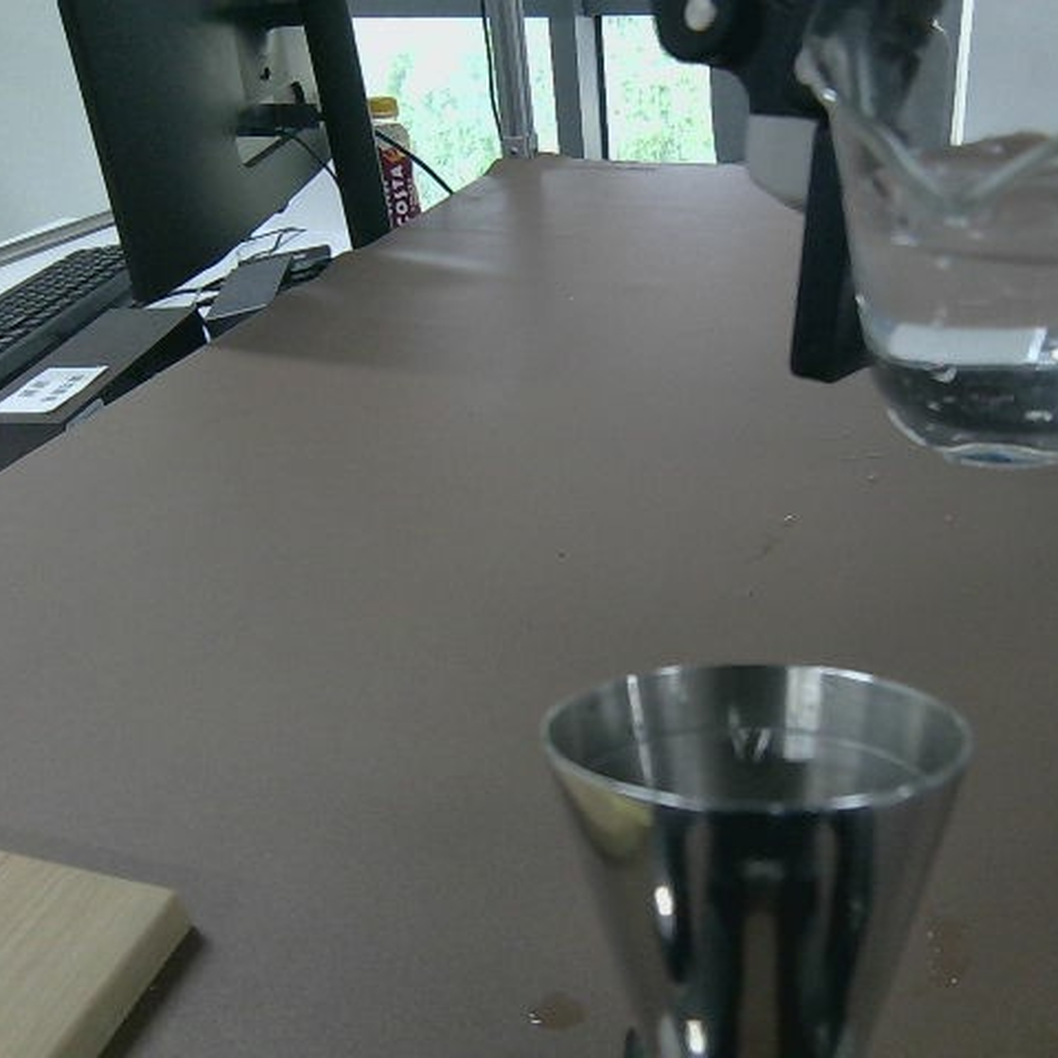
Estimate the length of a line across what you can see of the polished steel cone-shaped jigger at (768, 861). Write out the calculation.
True span ≈ 3.6 cm
Opposite edges: (589, 861), (931, 861)
Span in the image = 931 - 589 = 342 px
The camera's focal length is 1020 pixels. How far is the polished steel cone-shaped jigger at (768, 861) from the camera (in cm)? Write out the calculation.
Distance from the camera = focal length × true span / span in the image = 1020 × 3.6 / 342 = 10.7 cm
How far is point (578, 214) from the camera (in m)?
1.004
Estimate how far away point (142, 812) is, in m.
0.367
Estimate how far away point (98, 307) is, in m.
1.061
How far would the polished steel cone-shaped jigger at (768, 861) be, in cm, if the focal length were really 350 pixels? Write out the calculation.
Distance from the camera = focal length × true span / span in the image = 350 × 3.6 / 342 = 3.7 cm
